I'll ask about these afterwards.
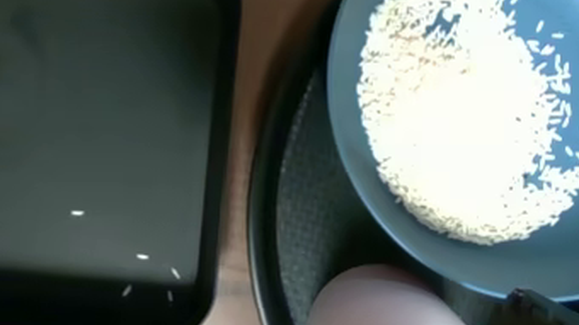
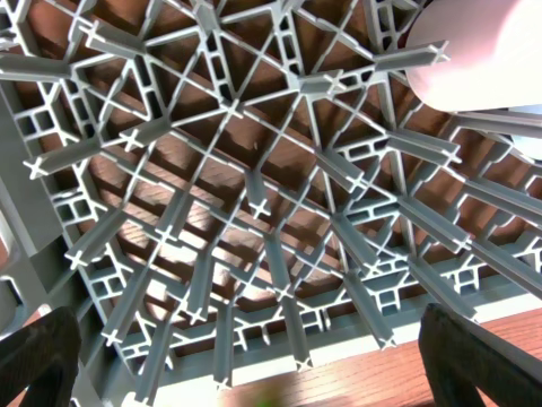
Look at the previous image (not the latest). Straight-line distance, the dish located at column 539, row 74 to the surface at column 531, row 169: 5 cm.
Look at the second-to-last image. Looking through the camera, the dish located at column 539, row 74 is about 31 cm away.
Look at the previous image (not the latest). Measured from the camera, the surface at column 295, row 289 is 30 cm away.
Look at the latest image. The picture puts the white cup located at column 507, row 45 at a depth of 17 cm.
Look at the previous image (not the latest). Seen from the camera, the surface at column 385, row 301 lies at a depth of 26 cm.
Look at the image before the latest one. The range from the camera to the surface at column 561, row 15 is 31 cm.
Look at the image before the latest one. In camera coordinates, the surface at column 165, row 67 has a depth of 29 cm.
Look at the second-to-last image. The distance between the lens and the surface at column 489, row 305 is 31 cm.
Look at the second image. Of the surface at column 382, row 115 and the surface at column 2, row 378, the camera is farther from the surface at column 382, row 115.
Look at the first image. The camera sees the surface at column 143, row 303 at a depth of 29 cm.
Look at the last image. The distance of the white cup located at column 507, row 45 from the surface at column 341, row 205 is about 15 cm.
